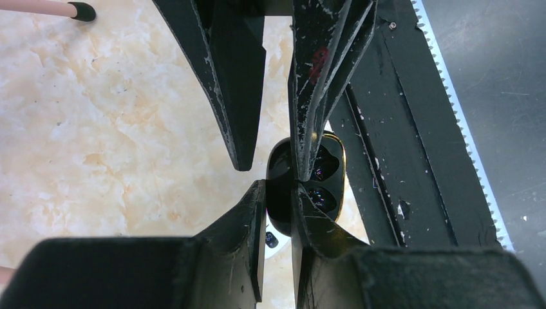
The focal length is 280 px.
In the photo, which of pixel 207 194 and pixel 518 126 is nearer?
pixel 207 194

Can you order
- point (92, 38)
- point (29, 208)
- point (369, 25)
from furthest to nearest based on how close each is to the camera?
point (92, 38), point (29, 208), point (369, 25)

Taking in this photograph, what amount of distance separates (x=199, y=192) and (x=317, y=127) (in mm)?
239

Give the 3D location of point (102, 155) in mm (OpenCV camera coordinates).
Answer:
(-202, 1, 318)

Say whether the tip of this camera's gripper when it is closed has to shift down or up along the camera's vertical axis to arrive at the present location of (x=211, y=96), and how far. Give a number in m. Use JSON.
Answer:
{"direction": "up", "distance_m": 0.042}

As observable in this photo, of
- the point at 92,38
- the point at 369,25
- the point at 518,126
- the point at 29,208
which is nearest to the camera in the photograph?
the point at 369,25

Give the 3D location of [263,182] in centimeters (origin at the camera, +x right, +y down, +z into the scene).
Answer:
(-0.7, 1.4, 14.3)

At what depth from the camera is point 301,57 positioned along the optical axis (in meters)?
0.09

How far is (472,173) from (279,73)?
0.27 m

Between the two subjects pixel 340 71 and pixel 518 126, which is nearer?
pixel 340 71

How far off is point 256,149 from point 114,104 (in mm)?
175

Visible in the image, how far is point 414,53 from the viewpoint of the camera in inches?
13.77

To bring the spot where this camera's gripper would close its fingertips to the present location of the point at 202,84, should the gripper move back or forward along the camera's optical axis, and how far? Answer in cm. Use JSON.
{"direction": "back", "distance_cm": 4.0}

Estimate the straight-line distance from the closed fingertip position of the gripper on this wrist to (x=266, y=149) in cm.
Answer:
18.6

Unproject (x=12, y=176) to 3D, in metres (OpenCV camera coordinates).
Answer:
(-0.298, 0.025, 0.310)

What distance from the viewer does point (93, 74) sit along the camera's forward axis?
0.33m

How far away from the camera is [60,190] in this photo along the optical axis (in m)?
0.31

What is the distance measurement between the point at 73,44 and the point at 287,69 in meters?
0.26

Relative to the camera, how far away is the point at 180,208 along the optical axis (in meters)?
0.32

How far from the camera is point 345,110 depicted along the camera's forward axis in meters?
0.35

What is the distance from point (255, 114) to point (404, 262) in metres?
0.11

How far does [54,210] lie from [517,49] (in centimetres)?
60.0

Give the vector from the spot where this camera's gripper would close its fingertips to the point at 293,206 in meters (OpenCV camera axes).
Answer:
(0.007, 0.003, -0.030)

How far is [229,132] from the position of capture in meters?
0.12

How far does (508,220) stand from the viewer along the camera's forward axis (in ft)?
1.12

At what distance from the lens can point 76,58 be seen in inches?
12.83

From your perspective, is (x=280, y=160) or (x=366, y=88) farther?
(x=366, y=88)
